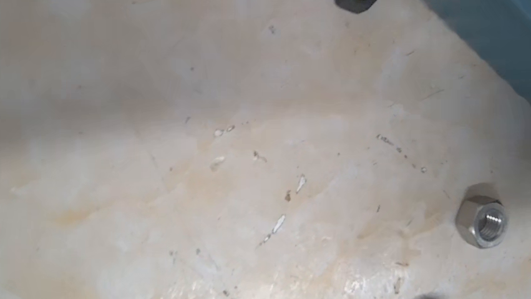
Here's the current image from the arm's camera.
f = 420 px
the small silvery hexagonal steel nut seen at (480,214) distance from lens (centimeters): 22.3
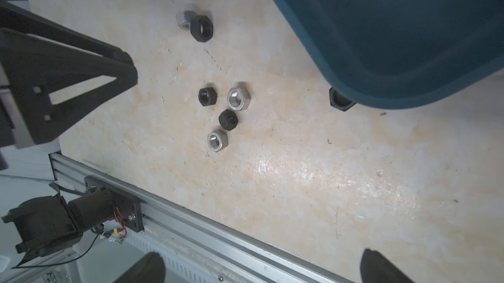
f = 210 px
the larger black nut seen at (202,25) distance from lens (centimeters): 23.5
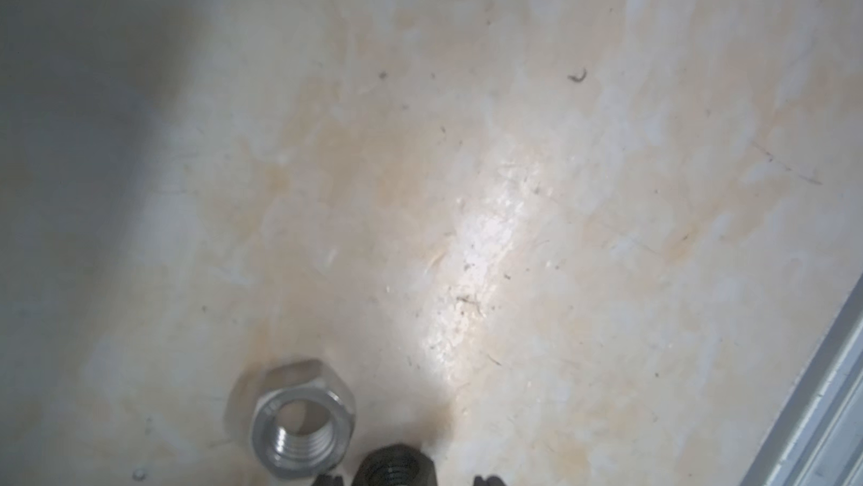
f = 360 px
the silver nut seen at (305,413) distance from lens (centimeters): 8.8
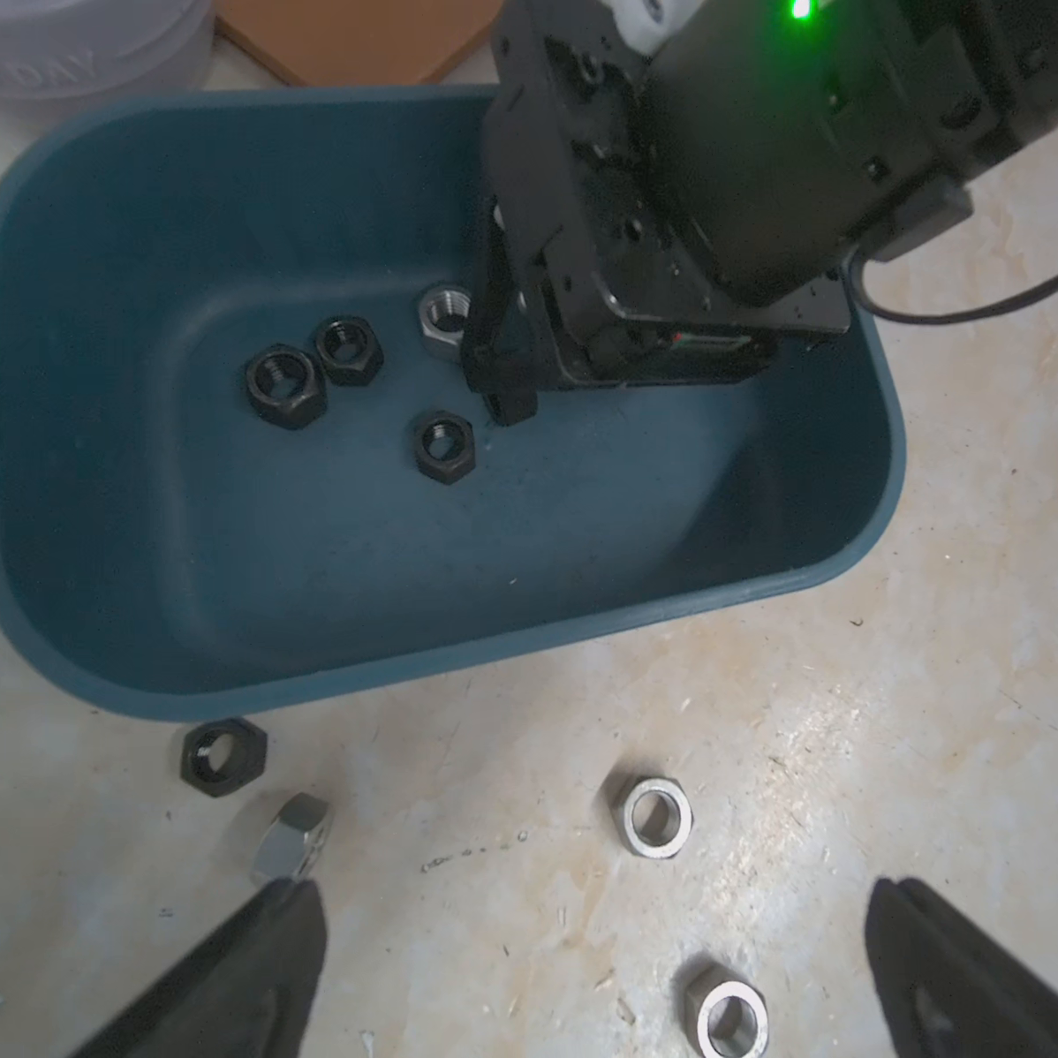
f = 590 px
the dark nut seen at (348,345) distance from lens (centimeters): 22.1
